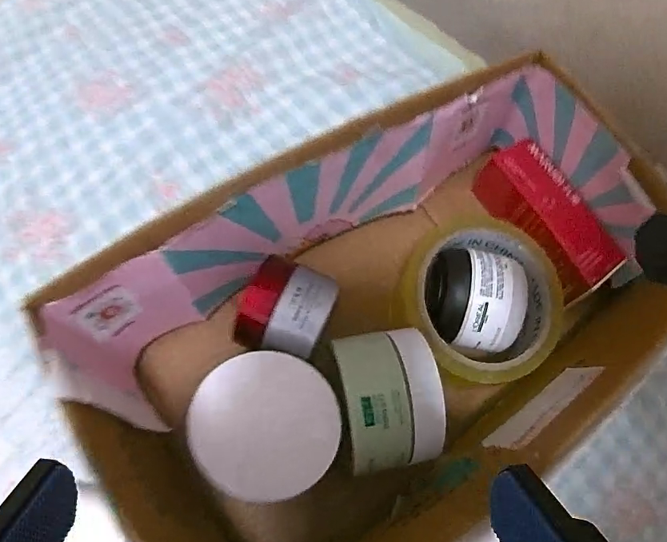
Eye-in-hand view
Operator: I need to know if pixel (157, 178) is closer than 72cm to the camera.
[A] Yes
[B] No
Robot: [A] Yes
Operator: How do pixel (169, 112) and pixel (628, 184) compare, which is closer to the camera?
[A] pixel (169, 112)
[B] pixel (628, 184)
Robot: [B] pixel (628, 184)
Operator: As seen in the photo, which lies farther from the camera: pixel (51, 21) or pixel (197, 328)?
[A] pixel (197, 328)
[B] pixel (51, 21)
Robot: [B] pixel (51, 21)
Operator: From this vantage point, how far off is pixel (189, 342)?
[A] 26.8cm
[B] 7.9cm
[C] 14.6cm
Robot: [A] 26.8cm
